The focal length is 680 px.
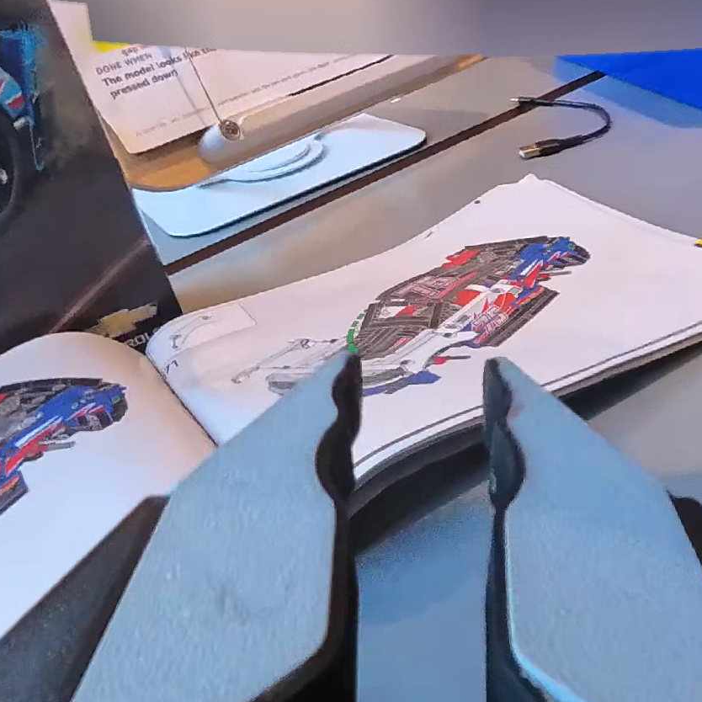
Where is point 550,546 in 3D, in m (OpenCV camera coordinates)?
(0.026, 0.025, 0.082)

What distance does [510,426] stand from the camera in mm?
105

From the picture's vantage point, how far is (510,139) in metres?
0.536

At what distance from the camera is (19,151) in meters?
0.325

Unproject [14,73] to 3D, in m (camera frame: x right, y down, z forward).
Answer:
(-0.136, -0.112, 0.314)

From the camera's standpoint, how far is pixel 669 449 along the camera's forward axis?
0.762 feet

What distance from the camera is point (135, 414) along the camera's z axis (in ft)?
0.898

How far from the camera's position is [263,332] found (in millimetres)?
350

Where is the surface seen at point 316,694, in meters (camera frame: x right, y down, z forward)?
(-0.003, 0.036, 0.068)

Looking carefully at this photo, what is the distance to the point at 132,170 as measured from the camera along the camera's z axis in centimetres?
41.8

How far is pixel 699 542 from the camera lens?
0.080 meters

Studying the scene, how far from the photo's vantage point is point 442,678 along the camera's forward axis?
183 millimetres
